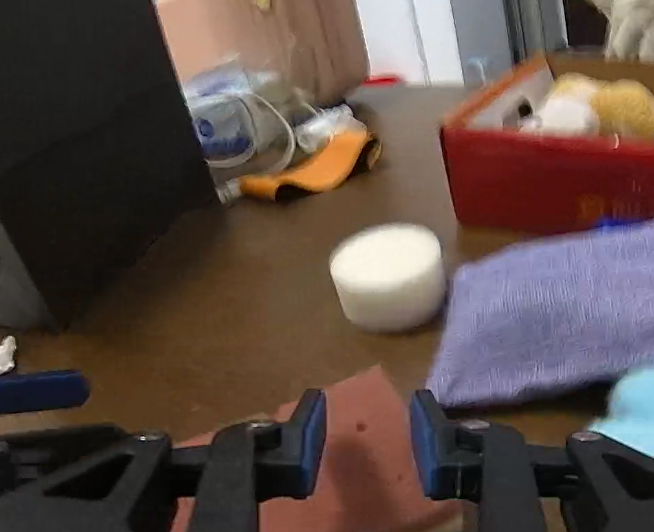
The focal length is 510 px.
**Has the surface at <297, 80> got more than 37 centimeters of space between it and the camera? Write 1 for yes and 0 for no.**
1

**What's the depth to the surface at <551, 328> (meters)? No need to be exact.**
~0.19 meters

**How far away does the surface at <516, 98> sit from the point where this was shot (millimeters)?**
~383 millimeters

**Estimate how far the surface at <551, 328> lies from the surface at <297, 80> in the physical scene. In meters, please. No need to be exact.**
~0.51 meters

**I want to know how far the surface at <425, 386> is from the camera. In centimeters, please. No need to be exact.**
~23 centimeters

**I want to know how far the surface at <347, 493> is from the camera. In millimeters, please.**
~125 millimeters

